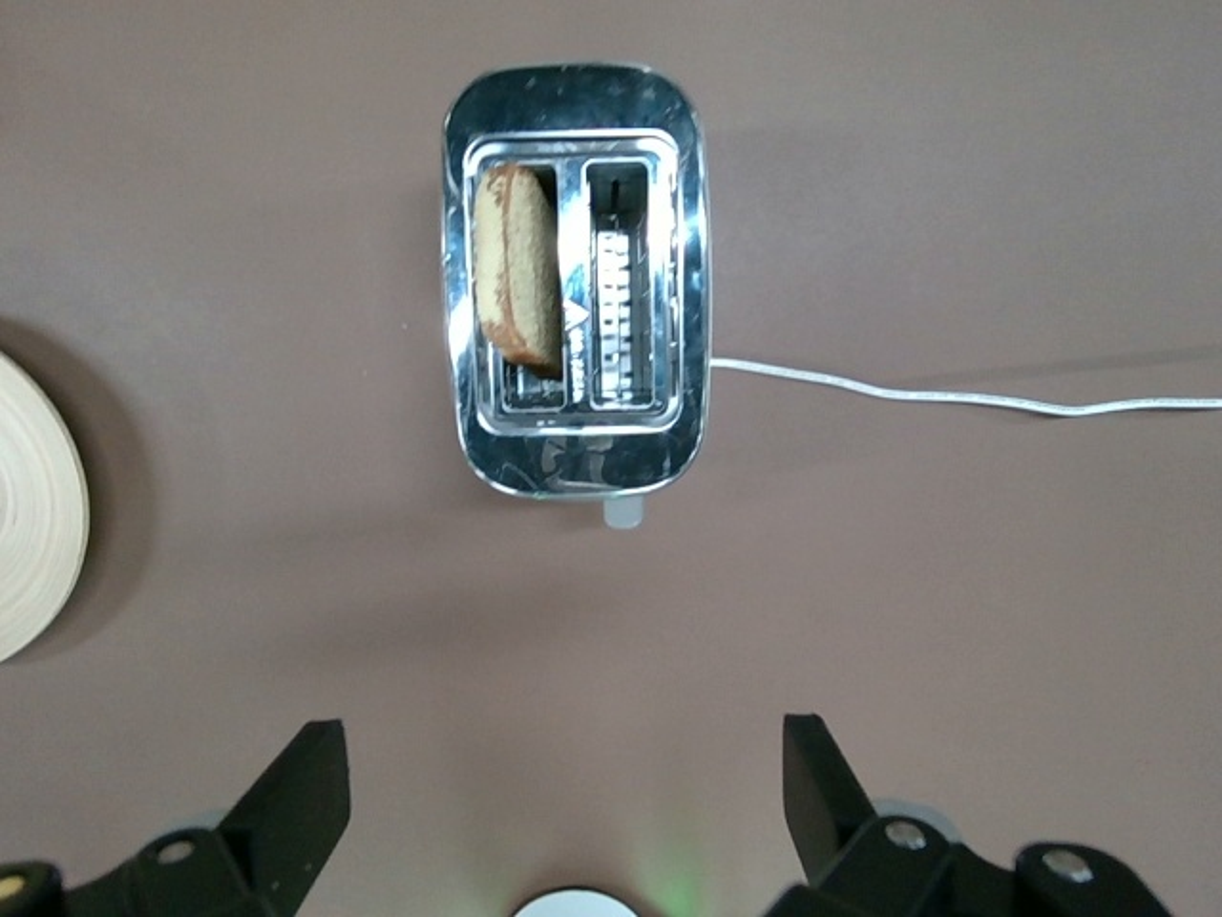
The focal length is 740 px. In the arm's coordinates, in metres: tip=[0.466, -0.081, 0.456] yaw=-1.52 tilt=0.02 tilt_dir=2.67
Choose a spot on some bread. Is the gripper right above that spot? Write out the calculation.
Bread: at (516, 220)
Spot straight below the gripper: (598, 496)
Offset right in the picture: about -0.039 m
Offset up in the picture: about 0.155 m
Picture right, in the arm's axes = (cos(yaw), sin(yaw)) = (cos(-1.52), sin(-1.52)) = (0.051, -0.999)
Picture up, in the arm's axes = (-sin(yaw), cos(yaw)) = (0.999, 0.051)
Move = offset right * picture right + offset up * picture up = -0.039 * (0.051, -0.999) + 0.155 * (0.999, 0.051) = (0.153, 0.047) m
New position = tip + move = (0.466, -0.081) + (0.153, 0.047) = (0.619, -0.034) m
Length of the move = sqrt(0.153^2 + 0.047^2) = 0.160 m
Lined up (within 0.02 m)? 0.160 >= 0.02, so no
